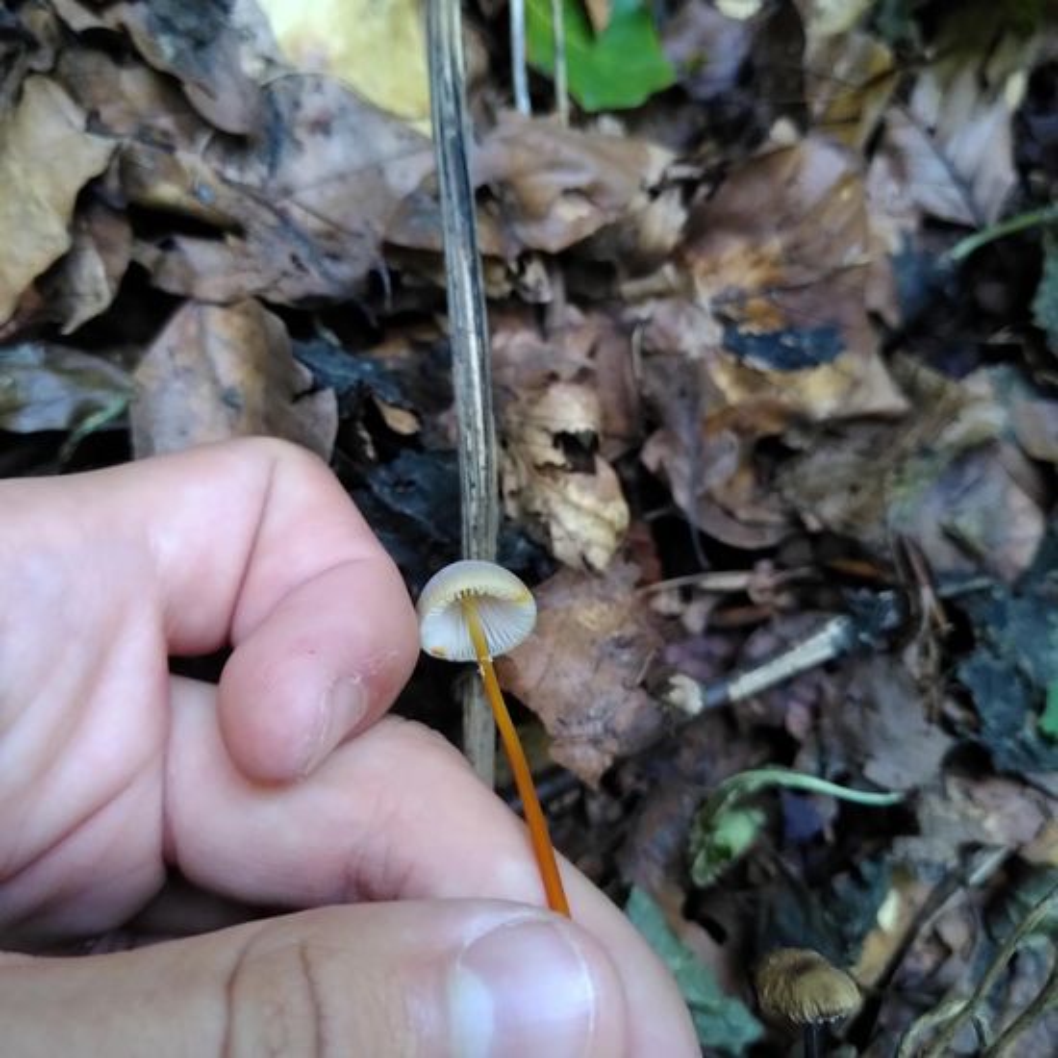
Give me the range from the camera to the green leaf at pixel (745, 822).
21.7 cm

